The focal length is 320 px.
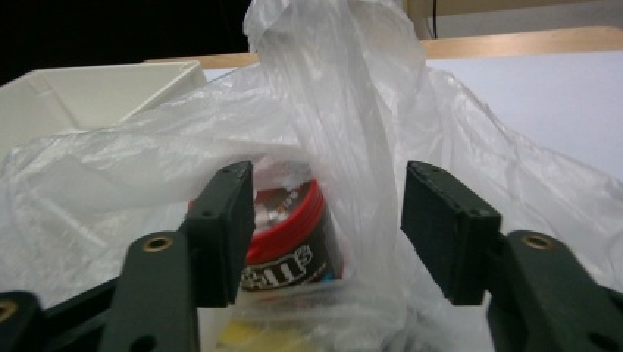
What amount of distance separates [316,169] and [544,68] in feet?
0.941

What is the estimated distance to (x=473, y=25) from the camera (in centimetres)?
174.3

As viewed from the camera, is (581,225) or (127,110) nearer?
(581,225)

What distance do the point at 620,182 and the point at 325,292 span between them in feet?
0.614

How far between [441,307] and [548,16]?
2.166 m

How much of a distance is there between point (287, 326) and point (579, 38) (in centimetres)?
42.8

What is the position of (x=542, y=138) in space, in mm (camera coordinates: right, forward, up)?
(171, 233, 27)

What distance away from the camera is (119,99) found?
36.4cm

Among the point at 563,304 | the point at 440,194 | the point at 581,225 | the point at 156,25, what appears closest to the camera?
the point at 563,304

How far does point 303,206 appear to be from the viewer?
5.31 inches

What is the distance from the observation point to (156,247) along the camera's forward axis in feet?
0.226

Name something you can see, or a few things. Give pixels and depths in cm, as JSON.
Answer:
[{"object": "red-lidded brown tub", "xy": [294, 242], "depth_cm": 13.8}]

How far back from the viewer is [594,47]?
0.331 m

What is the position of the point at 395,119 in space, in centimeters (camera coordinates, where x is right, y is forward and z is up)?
(5.7, 21.4, 3.8)

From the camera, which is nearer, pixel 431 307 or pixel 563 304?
pixel 563 304

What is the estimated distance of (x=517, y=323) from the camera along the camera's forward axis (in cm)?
6.3

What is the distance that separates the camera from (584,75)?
27.4cm

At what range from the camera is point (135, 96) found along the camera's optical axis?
13.72 inches
